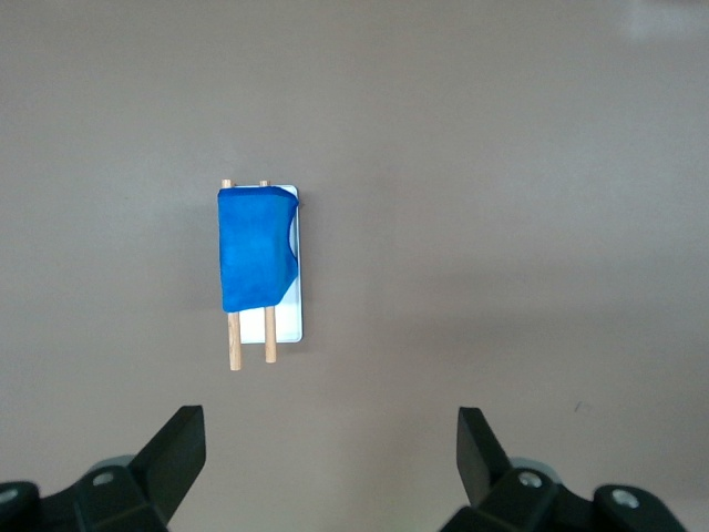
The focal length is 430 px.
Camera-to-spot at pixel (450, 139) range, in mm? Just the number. 658
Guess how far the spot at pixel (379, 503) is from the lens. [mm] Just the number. 707
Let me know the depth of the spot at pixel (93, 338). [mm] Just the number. 672
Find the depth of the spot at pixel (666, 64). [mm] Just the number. 655
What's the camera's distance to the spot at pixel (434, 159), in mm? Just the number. 660
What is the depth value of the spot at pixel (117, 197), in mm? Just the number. 654
